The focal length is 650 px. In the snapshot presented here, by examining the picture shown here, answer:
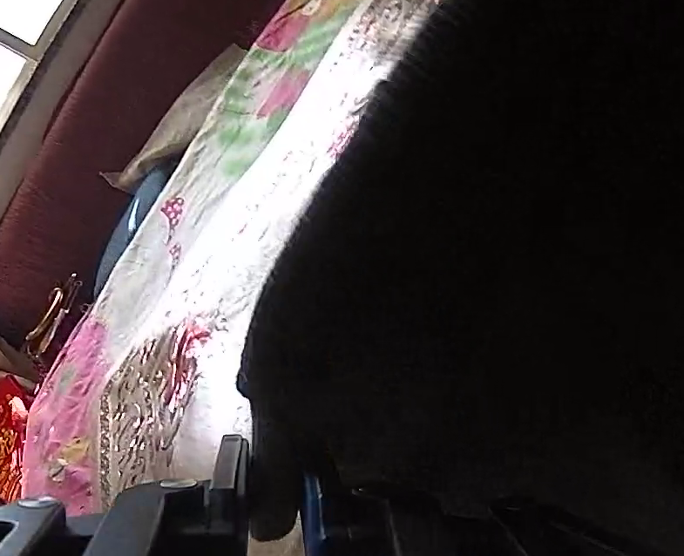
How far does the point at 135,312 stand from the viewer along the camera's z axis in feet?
3.131

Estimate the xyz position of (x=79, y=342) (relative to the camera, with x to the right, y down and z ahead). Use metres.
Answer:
(-0.490, 0.119, 1.151)

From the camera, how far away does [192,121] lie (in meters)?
1.751

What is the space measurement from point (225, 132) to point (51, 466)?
1.948 ft

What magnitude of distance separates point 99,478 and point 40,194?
1.522 meters

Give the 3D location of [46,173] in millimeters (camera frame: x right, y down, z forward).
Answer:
(-960, -350, 1964)

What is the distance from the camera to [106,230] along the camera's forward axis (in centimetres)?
201.0

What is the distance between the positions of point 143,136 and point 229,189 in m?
1.287

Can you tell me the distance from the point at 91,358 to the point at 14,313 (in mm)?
1179

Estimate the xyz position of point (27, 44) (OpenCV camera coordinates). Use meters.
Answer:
(-1.102, -0.855, 2.030)

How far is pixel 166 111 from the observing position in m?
1.997

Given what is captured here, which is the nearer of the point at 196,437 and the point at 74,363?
the point at 196,437

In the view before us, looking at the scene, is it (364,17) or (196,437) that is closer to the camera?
(196,437)

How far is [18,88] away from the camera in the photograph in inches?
79.50

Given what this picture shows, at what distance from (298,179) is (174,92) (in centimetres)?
149.6

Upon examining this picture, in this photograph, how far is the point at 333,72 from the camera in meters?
0.751

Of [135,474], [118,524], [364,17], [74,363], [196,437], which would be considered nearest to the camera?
[118,524]

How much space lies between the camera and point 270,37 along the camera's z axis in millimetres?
1087

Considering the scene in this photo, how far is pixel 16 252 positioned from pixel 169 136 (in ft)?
2.268

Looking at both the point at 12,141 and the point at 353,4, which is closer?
the point at 353,4

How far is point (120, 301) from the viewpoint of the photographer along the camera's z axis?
1044 mm

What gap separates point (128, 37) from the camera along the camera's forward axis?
75.93 inches

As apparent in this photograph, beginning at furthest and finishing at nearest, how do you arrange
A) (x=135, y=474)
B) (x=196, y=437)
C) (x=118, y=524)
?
(x=135, y=474)
(x=196, y=437)
(x=118, y=524)
